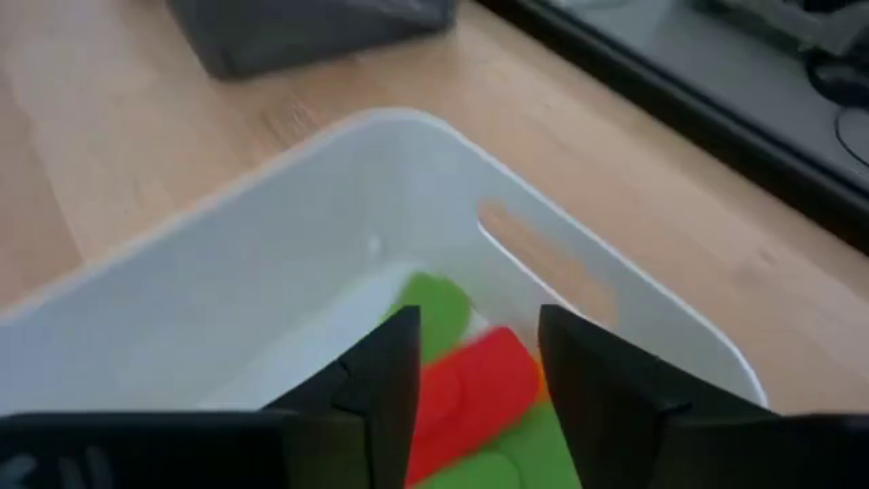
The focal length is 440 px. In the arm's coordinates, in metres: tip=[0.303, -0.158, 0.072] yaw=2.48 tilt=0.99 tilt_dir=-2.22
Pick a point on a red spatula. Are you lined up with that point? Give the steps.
Red spatula: pixel (469, 387)
Where the gripper would land if lowered straight down: (471, 383)
Error right in the image ≈ 0.000 m
Error up in the image ≈ -0.001 m
Image right, in the arm's axes = (cos(yaw), sin(yaw)) = (cos(2.48), sin(2.48)) = (-0.789, 0.614)
Image up, in the arm's axes = (-sin(yaw), cos(yaw)) = (-0.614, -0.789)
Move = error right × image right + error up × image up = 0.000 × (-0.789, 0.614) + (-0.001) × (-0.614, -0.789) = (0.001, 0.001) m
Target = tip + move = (0.303, -0.158) + (0.001, 0.001) = (0.304, -0.157) m
Distance to move = √(0.001² + 0.001²) = 0.001 m
Lined up (within 0.02 m)? 0.001 < 0.02, so yes
